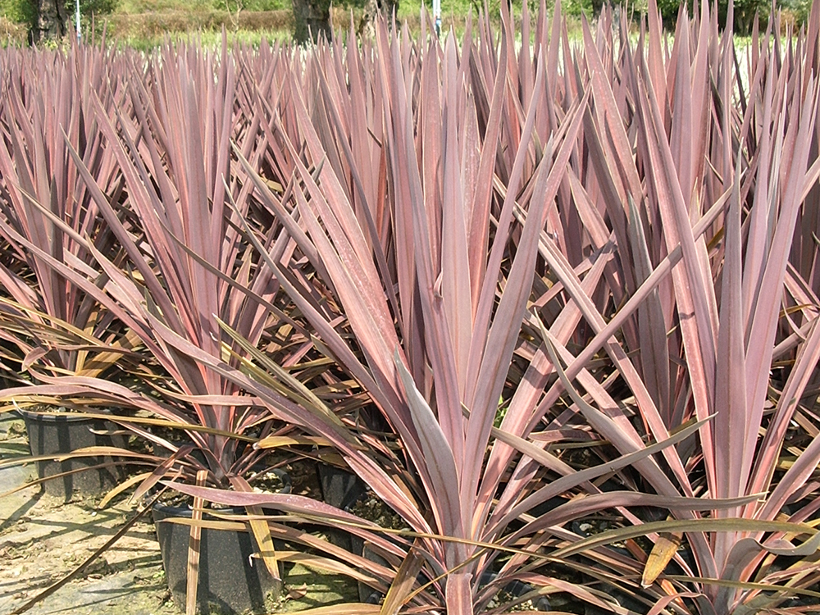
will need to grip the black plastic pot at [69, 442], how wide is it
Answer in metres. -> 0.23 m
